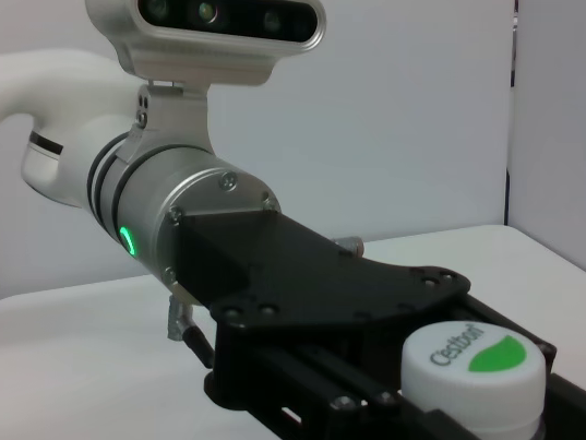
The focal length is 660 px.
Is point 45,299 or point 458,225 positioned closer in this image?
point 45,299

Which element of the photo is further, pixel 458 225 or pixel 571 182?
pixel 458 225

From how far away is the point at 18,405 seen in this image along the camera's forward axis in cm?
51.9

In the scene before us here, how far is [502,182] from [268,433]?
0.471m

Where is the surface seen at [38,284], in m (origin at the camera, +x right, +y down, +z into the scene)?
(-0.275, 0.070, 0.720)

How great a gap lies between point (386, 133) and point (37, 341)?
1.389 ft

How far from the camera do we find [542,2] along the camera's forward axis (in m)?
0.684

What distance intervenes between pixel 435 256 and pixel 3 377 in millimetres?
449

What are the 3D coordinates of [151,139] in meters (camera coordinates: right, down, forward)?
(-0.057, -0.033, 0.267)

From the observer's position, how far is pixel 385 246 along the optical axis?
0.773 meters

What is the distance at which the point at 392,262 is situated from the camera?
729mm

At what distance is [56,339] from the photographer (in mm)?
614

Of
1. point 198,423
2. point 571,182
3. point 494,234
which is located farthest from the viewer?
point 494,234

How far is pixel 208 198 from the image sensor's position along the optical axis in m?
0.252

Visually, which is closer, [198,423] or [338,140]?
[198,423]

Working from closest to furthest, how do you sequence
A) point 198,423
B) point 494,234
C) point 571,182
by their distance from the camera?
point 198,423
point 571,182
point 494,234

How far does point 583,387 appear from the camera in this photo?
50.0 centimetres

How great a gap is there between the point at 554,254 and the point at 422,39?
0.274 meters

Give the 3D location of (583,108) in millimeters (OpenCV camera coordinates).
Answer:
(281, -108, 646)

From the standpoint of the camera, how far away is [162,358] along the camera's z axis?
57.0cm

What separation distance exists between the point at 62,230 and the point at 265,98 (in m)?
0.259

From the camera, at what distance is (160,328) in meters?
0.621

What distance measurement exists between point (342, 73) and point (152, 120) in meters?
0.478
